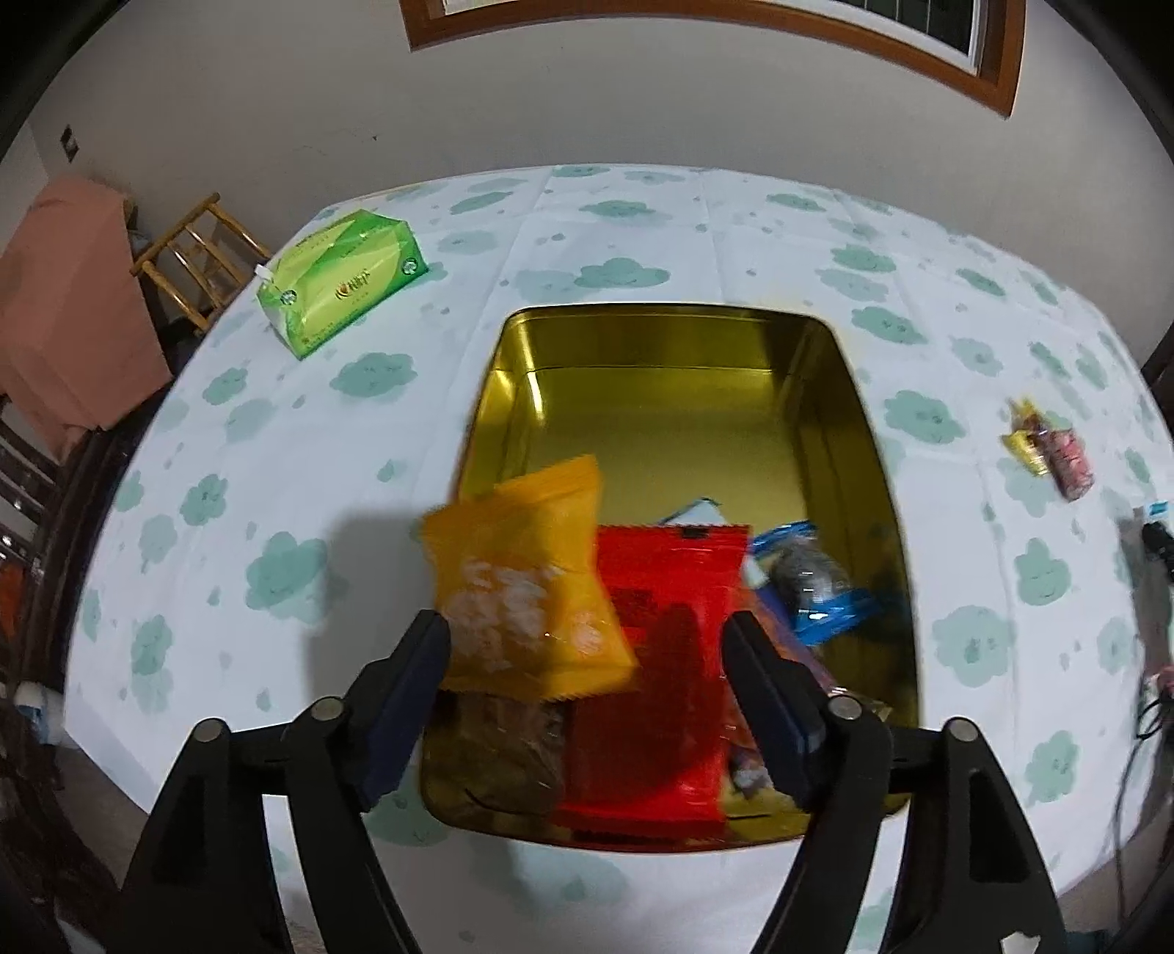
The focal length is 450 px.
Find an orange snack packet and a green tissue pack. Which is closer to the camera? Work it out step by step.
Orange snack packet: at (523, 601), depth ≈ 13.0 cm
Green tissue pack: at (365, 256), depth ≈ 29.2 cm
Depths: 13.0 < 29.2
Closer to the camera: orange snack packet
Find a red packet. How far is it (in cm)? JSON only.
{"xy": [646, 753], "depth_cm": 12.9}
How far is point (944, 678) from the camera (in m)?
0.159
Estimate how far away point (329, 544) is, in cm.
22.4
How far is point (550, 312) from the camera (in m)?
0.224
